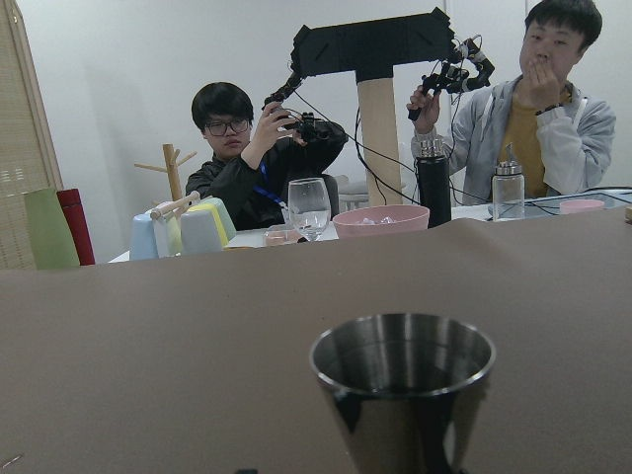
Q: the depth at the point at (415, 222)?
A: Approximately 0.86 m.
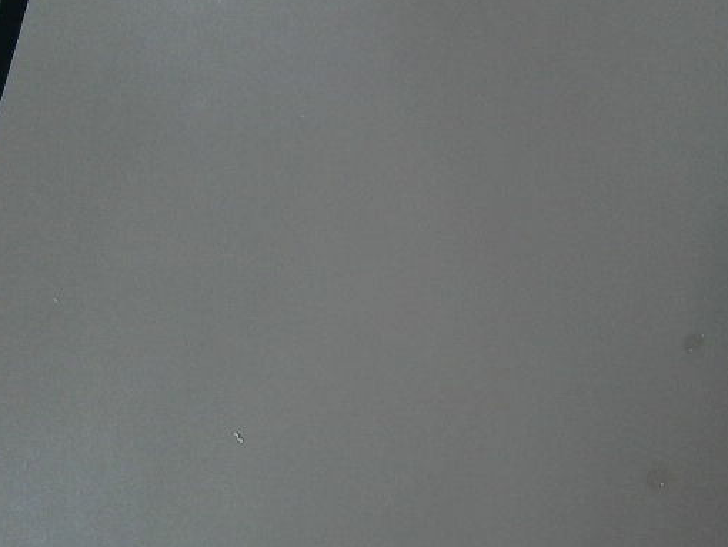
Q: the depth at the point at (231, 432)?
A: Approximately 0.40 m.
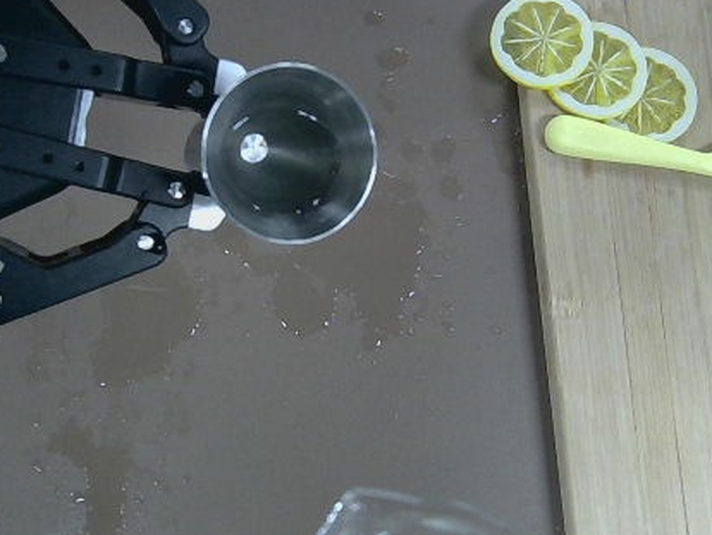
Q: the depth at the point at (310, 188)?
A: Approximately 0.25 m.
